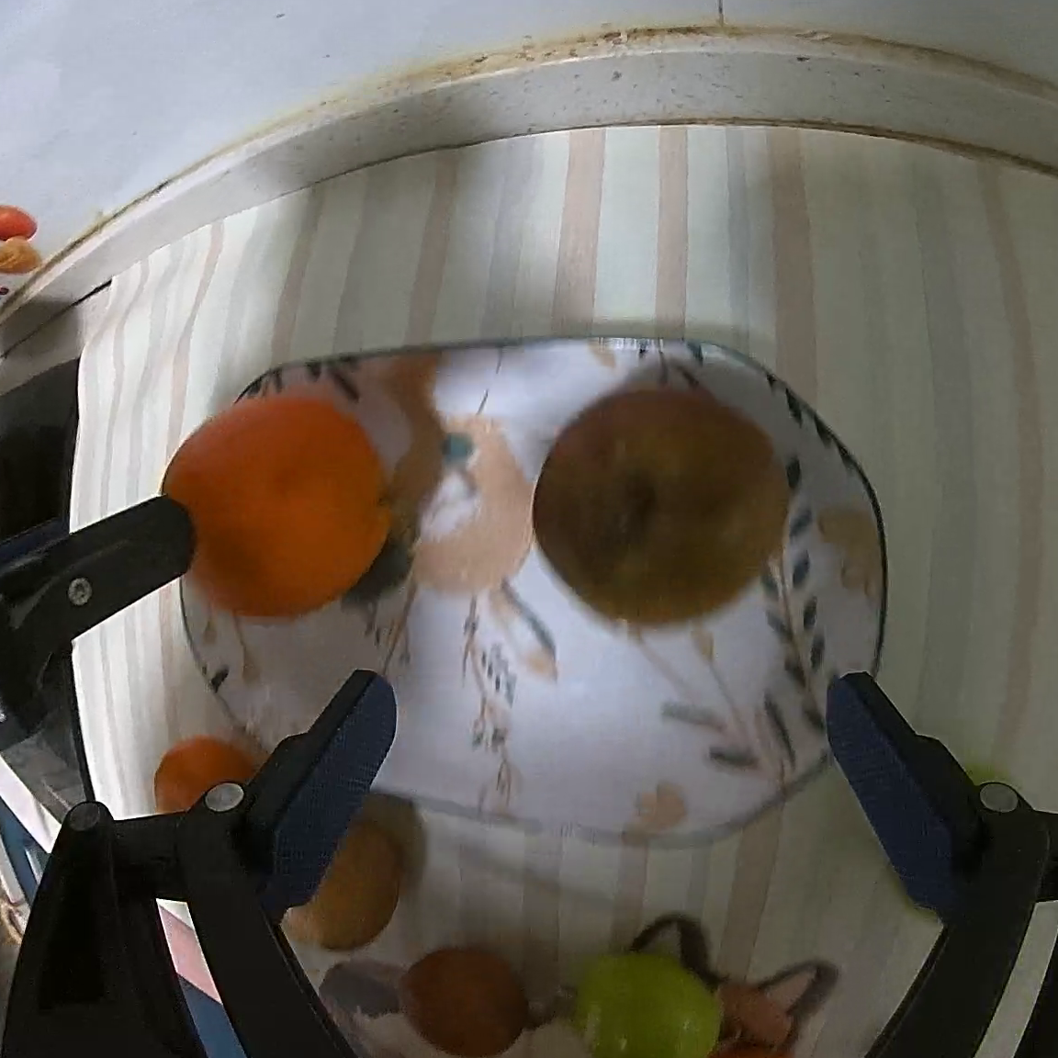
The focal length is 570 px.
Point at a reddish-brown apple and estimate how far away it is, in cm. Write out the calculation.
Pixel: (658, 502)
Endpoints: (570, 589), (751, 420)
Size in the image = √((751 − 570)² + (589 − 420)²) = 248 px
Physical size ≈ 5.9 cm
Depth = focal length × physical size ÷ size in the image = 570 × 5.9 ÷ 248 = 13.6 cm
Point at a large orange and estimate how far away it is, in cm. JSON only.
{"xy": [282, 502], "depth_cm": 14.5}
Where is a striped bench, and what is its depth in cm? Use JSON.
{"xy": [1026, 410], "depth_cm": 16.7}
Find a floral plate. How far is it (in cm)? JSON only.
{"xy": [521, 723], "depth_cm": 19.0}
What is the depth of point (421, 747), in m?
0.19
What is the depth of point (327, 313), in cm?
22.4
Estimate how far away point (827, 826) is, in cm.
17.5
